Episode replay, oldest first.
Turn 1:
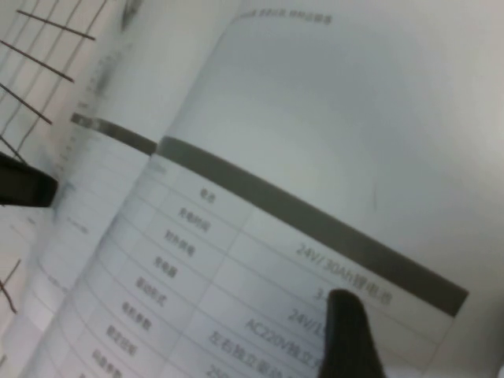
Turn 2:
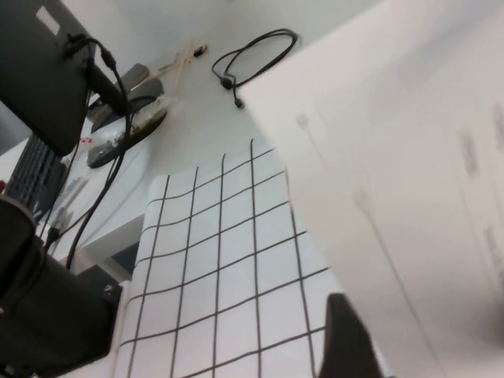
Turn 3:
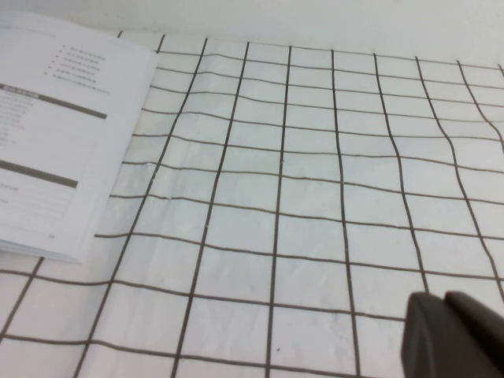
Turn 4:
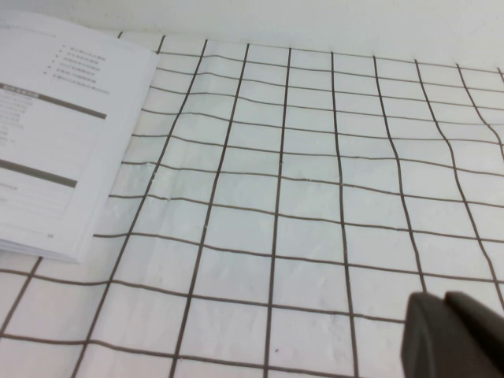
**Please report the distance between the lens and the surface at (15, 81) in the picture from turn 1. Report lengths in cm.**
52.9

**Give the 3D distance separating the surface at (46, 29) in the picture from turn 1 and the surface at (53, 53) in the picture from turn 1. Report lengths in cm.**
5.3

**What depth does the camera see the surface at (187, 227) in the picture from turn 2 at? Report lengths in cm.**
54.6

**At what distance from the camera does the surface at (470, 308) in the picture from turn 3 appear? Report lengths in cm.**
10.4

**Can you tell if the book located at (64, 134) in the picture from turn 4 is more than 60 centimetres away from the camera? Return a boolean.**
false

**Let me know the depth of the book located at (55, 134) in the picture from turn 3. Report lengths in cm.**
37.6

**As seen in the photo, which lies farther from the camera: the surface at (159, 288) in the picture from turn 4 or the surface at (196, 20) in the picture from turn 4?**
surface at (196, 20) in the picture from turn 4

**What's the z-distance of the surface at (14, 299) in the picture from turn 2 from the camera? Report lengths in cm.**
38.2

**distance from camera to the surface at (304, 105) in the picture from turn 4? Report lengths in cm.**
47.8

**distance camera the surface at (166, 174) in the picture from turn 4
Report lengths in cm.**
37.7

